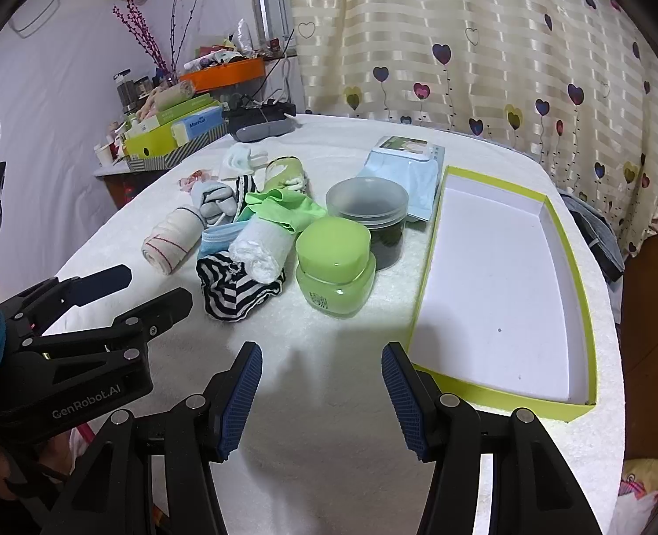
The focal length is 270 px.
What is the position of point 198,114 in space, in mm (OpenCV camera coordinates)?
(-333, -402, 561)

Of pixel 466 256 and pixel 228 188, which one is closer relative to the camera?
pixel 466 256

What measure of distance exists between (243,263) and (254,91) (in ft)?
2.863

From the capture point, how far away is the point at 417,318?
0.624 feet

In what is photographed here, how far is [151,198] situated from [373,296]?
1.398ft

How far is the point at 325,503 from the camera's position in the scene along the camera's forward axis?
110 millimetres

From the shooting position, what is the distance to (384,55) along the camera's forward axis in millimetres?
555

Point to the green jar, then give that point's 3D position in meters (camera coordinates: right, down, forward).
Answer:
(335,271), at (0.004, 0.002, 0.169)

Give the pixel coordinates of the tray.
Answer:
(580,293)

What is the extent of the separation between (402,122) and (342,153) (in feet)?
1.277

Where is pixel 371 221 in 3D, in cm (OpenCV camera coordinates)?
(3.2, -3.4, 19.8)

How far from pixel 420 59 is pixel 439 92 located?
0.362 feet

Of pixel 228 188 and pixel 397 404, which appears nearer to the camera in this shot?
pixel 397 404

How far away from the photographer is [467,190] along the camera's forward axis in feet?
1.032

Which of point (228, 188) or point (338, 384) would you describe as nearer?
point (338, 384)

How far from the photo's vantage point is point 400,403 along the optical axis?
87 mm

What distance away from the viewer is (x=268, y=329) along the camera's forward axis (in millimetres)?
201

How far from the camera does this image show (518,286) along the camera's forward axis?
0.679ft

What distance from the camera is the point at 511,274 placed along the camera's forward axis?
21.8 cm
